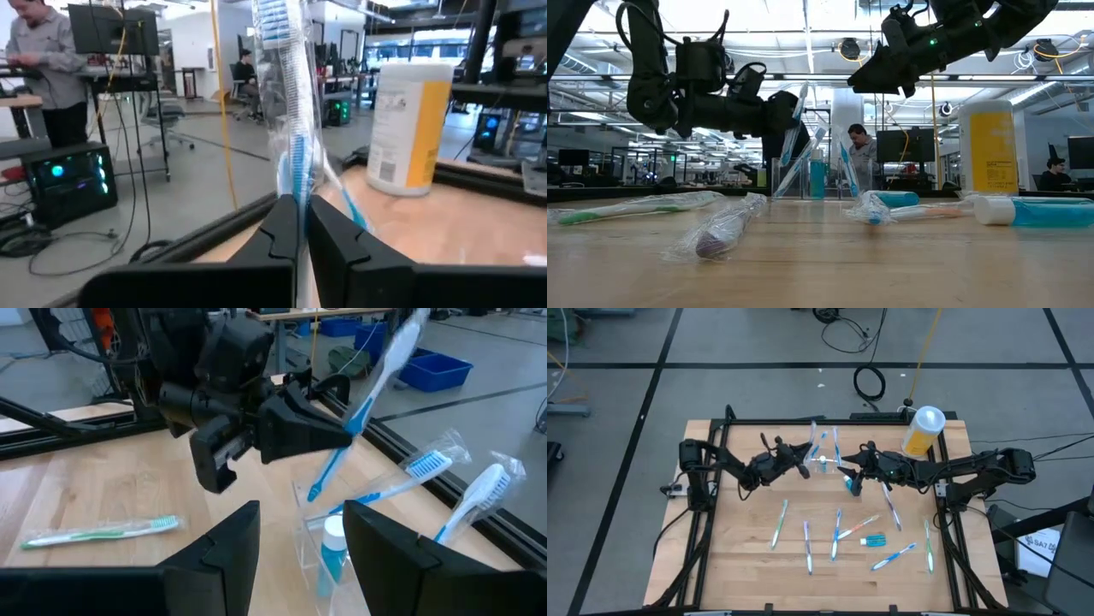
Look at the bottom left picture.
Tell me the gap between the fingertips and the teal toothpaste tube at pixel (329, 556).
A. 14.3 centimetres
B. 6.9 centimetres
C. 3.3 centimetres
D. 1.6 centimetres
A

